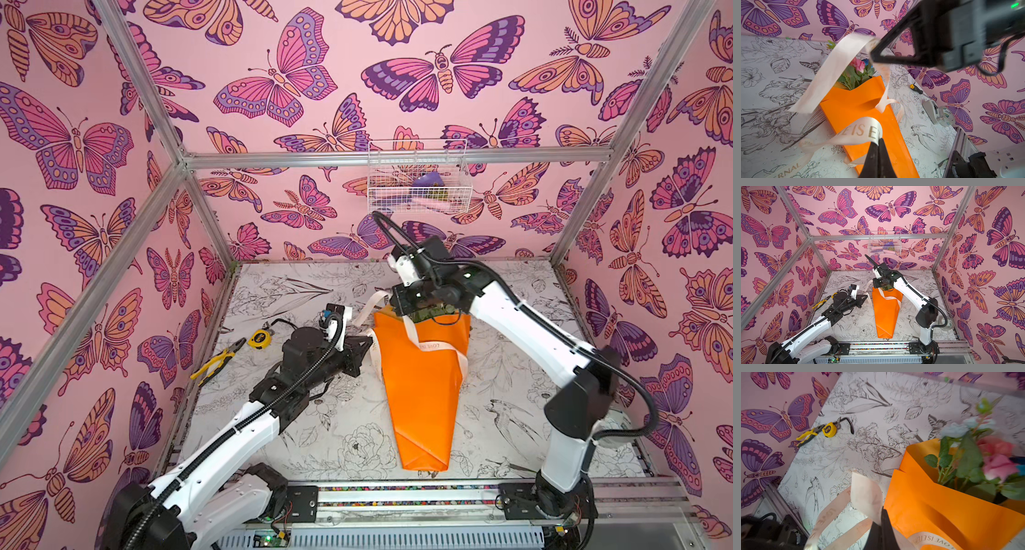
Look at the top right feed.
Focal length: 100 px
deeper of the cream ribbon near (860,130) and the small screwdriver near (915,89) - The small screwdriver.
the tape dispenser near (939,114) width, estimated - 16.4 cm.
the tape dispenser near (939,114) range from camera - 54.8 cm.
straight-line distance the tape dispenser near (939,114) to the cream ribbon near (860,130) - 59.4 cm.
